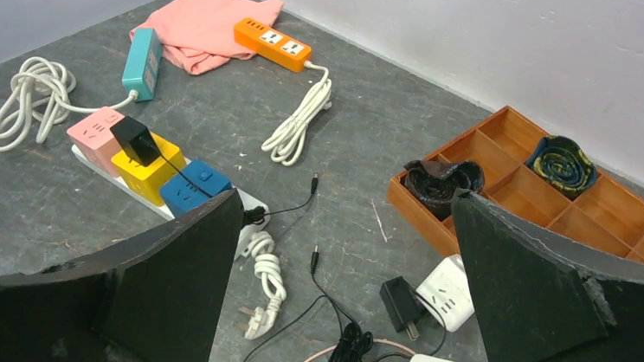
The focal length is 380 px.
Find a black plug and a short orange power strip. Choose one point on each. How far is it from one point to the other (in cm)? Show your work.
Black plug: at (404, 307), depth ≈ 40.5 cm
Short orange power strip: at (282, 49), depth ≈ 69.5 cm
Difference in the image plane ≈ 40.6 cm
Depth difference = 69.5 − 40.5 = 29.0 cm
Distance = √(difference in the image plane² + depth difference²) = √(40.6² + 29.0²) = 49.9 cm
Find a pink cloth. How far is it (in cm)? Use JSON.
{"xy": [192, 23], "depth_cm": 75.9}
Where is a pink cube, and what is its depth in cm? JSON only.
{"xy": [91, 134], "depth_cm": 46.5}
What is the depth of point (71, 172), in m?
0.532
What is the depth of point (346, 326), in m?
0.413
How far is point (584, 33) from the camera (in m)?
0.536
